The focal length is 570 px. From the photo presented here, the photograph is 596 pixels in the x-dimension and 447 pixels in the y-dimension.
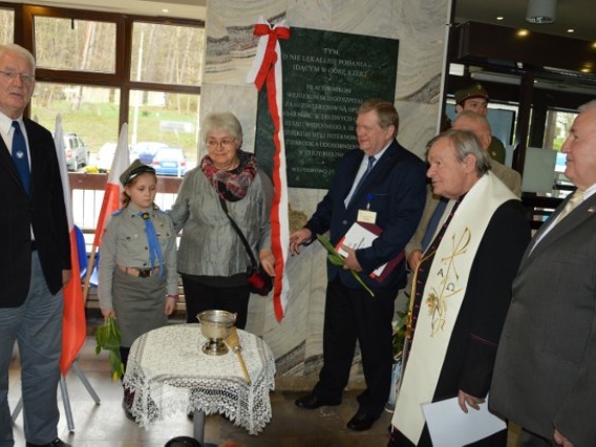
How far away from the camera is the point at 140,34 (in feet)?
17.1

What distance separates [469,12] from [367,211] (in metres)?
3.29

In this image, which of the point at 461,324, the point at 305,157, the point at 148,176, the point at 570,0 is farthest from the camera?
the point at 570,0

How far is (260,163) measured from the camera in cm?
336

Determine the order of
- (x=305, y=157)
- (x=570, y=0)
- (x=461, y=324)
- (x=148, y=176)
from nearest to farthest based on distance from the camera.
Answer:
(x=461, y=324) < (x=148, y=176) < (x=305, y=157) < (x=570, y=0)

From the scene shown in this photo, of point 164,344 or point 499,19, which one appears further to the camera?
point 499,19

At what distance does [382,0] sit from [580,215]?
2214 mm

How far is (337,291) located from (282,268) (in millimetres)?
340

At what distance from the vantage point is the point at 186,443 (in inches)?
79.5

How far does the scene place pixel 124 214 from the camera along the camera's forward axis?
293 cm

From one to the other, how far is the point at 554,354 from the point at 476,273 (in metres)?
0.41

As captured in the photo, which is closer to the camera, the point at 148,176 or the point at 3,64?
the point at 3,64

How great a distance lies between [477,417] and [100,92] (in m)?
4.46

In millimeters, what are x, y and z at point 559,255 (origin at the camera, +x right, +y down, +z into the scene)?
(757, 93, 1647)

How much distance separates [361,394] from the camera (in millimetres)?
3255

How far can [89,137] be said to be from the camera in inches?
208

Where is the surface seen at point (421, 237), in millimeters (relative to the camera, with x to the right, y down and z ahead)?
(680, 78, 3141)

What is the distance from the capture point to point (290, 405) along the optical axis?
3.35 metres

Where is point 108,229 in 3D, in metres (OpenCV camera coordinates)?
(-0.97, 0.03, 2.92)

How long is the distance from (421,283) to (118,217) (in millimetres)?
1576

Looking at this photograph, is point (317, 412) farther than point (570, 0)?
No

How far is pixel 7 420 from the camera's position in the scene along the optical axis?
2.45 metres

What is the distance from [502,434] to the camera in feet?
6.92
